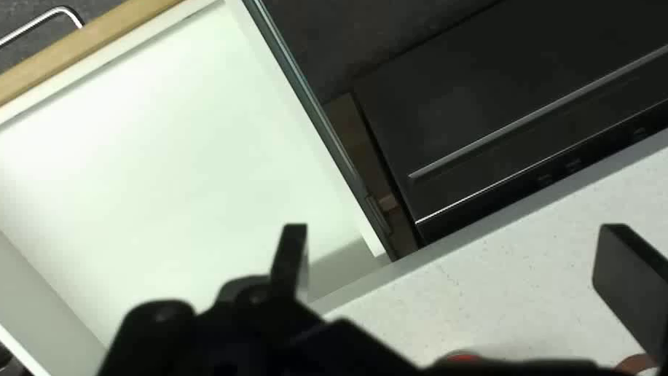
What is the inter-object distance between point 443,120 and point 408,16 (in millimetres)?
578

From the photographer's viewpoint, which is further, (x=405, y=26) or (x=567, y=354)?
(x=405, y=26)

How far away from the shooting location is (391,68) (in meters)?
1.136

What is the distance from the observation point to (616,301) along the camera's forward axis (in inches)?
5.72

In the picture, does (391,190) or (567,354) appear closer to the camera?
(567,354)

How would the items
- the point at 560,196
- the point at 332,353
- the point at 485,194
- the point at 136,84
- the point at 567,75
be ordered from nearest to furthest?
the point at 332,353
the point at 560,196
the point at 485,194
the point at 136,84
the point at 567,75

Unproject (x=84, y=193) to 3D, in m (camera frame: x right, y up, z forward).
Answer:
(-0.281, -0.006, 0.609)

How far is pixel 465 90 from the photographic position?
31.39 inches

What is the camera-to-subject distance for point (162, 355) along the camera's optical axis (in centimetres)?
9.7

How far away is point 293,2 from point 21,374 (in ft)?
2.937

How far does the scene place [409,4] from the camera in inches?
48.05

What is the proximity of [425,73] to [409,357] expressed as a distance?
604mm

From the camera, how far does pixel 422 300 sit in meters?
0.496

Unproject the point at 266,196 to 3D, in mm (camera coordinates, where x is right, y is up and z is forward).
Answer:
(-78, -10, 623)

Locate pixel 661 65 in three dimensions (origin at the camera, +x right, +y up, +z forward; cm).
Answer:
(35.7, 13.4, 57.1)

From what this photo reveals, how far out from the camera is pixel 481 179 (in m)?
0.551

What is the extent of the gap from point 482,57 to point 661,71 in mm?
364

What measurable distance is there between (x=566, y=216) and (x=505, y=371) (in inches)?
16.44

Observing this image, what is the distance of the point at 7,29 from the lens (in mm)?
1239

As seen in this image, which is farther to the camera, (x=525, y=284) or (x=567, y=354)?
(x=567, y=354)

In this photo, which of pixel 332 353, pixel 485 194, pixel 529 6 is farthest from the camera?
pixel 529 6

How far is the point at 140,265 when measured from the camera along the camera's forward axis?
2.127ft

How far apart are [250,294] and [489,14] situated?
3.747 ft
